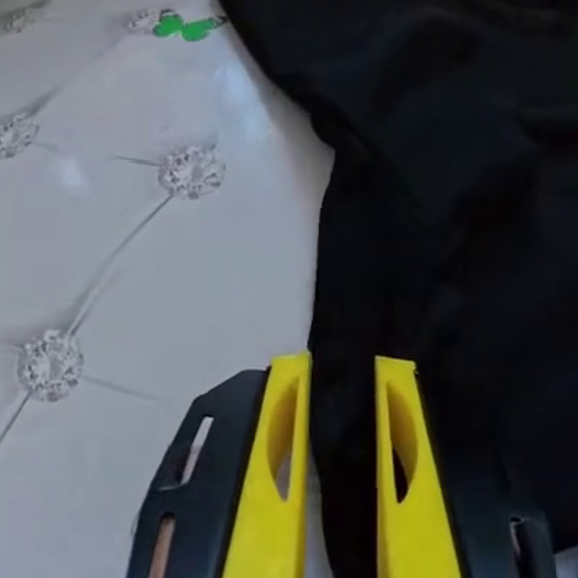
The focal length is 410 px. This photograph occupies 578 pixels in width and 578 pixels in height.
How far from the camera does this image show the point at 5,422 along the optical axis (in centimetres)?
21.3

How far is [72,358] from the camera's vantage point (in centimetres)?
22.9

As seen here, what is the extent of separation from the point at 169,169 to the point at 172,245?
57 millimetres

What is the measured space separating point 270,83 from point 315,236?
137 millimetres

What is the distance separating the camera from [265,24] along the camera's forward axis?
0.32 metres

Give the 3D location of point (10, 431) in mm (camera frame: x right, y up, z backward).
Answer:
(-171, -77, -211)

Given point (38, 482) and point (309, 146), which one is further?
point (309, 146)

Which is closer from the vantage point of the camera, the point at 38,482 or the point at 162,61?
the point at 38,482

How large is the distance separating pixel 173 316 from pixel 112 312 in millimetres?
38

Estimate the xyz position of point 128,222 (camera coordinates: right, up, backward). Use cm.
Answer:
(-10.3, 4.5, -26.0)

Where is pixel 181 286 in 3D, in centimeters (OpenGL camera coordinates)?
(-6.5, 0.3, -24.9)

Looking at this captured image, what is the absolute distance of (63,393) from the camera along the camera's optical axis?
0.22 metres

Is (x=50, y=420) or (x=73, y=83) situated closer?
(x=50, y=420)

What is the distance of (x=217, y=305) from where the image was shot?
24.6cm

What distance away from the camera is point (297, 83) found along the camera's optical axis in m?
0.29

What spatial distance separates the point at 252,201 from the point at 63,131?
0.522 feet

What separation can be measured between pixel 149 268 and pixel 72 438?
11.0 cm

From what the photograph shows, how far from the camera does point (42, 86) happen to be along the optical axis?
0.972 ft

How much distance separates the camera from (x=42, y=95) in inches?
11.54

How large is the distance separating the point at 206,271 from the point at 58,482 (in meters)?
0.15

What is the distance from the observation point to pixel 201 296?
0.25 meters
